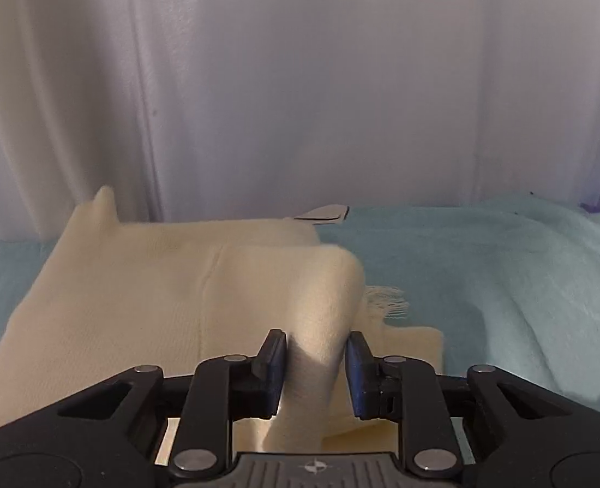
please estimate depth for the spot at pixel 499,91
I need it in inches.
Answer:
13.9 inches
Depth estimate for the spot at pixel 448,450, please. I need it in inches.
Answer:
2.3 inches
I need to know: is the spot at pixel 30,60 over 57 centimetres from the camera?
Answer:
No
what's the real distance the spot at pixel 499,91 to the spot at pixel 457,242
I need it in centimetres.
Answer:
18.1 centimetres
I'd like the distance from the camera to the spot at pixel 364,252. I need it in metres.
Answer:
0.303 metres
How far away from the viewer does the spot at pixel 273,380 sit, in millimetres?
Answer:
95 millimetres
